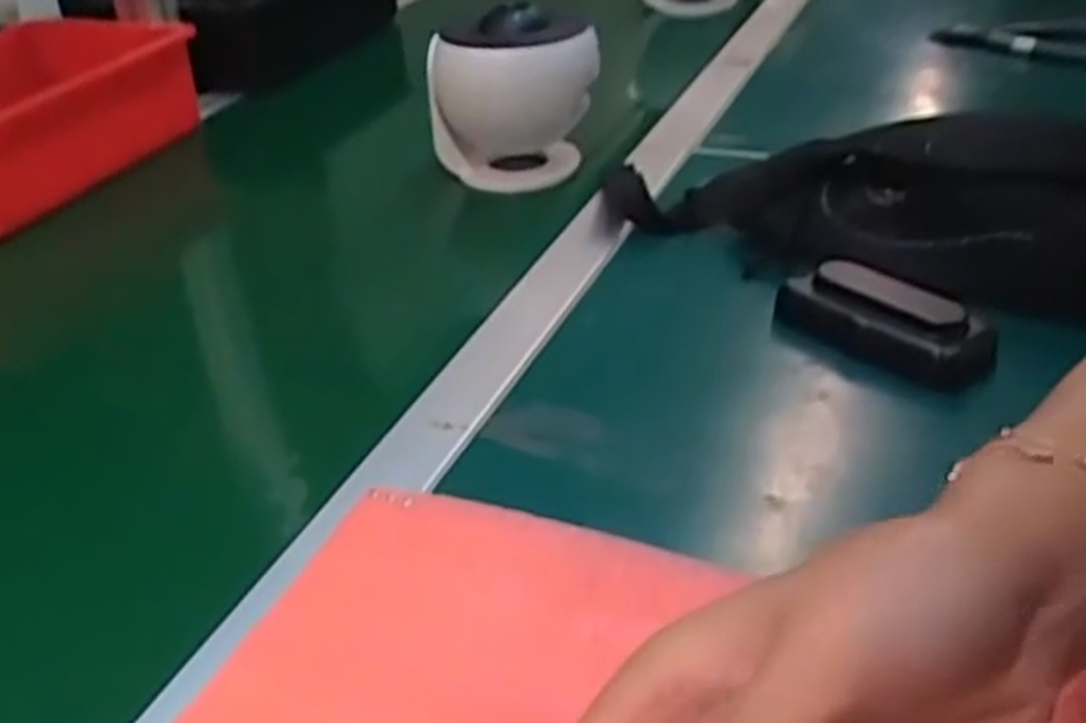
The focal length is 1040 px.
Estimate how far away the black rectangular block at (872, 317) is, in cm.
53.0
